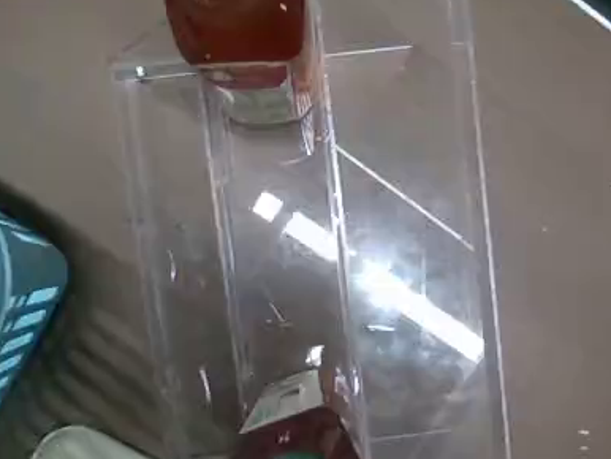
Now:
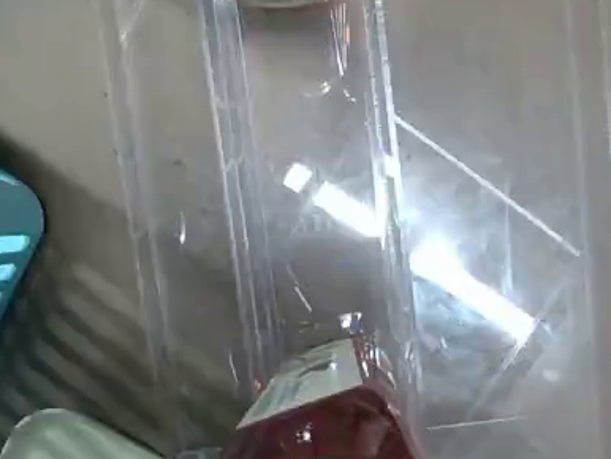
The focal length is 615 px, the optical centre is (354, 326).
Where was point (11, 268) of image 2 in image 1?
[43, 312]
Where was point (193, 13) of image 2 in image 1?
[192, 111]
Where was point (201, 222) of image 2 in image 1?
[199, 275]
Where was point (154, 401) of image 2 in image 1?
[157, 419]
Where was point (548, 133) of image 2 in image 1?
[471, 206]
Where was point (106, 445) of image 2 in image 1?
[117, 456]
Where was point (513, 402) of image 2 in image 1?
[448, 417]
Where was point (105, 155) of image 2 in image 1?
[120, 222]
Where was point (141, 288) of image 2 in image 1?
[148, 328]
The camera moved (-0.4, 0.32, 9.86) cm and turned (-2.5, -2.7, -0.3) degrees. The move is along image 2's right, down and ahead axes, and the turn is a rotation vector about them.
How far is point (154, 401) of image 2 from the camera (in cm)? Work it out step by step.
Same point in image 1: (157, 419)
Lens distortion: small
Corrected for the turn = (157, 419) rotated by (2.5, 2.7, 0.3) degrees = (189, 390)
Shift in x = 189 − 154 = 35 px
Pixels from centre = 189 − 354 = -165 px
Depth = (focal length × move right − pixels from centre × move ahead) ÷ shift = (615 × (-0.4) − (-165) × 9.86) ÷ 35 = (-246 − (-1626.9)) ÷ 35 = 1380.9 ÷ 35 = 39.5 cm
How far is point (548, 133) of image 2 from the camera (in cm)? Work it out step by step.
Same point in image 1: (471, 206)
Lens distortion: small
Corrected for the turn = (471, 206) rotated by (2.5, 2.7, 0.3) degrees = (503, 177)
Shift in x = 503 − 548 = -45 px
Pixels from centre = 503 − 354 = 149 px
Depth = (focal length × move right − pixels from centre × move ahead) ÷ shift = (615 × (-0.4) − 149 × 9.86) ÷ (-45) = (-246 − 1469.14) ÷ (-45) = -1715.14 ÷ (-45) = 38.1 cm
